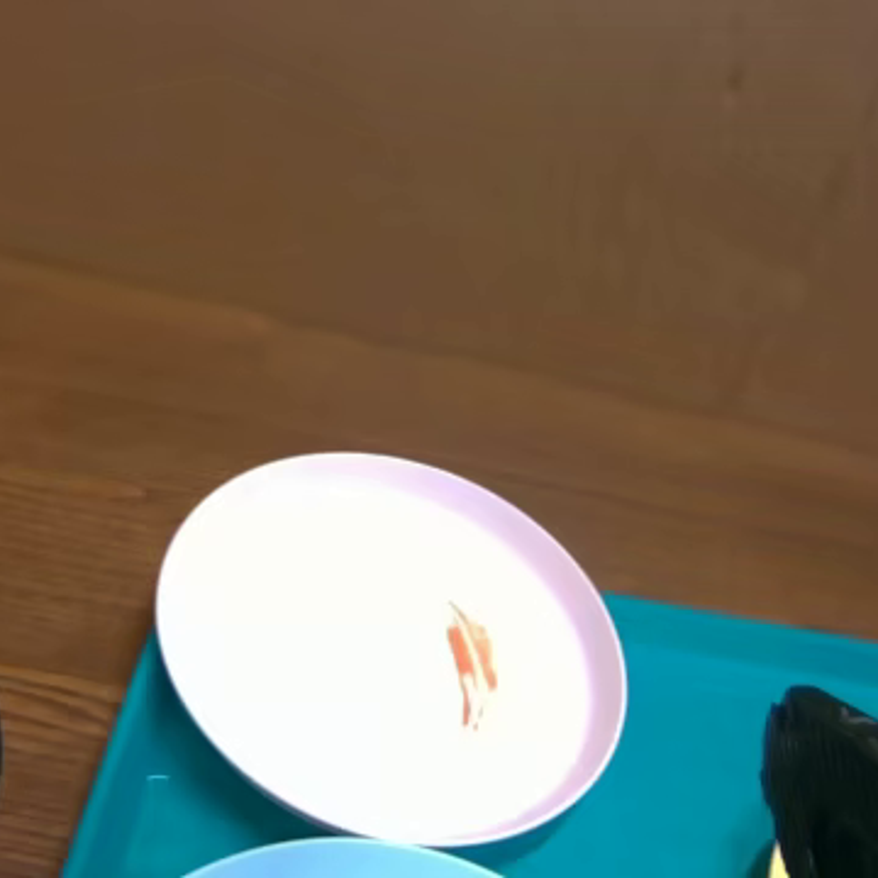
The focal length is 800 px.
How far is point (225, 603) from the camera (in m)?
0.306
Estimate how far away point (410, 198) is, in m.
0.567
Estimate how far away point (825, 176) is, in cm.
55.7
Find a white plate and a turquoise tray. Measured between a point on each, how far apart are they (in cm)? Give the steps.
White plate: pixel (335, 557), depth ≈ 35.0 cm
Turquoise tray: pixel (669, 818), depth ≈ 29.1 cm
Gap in the image plane ≈ 15.5 cm
Depth gap = 35.0 - 29.1 = 5.9 cm
Distance = √(gap in the image plane² + depth gap²) = √(15.5² + 5.9²) = 16.6 cm
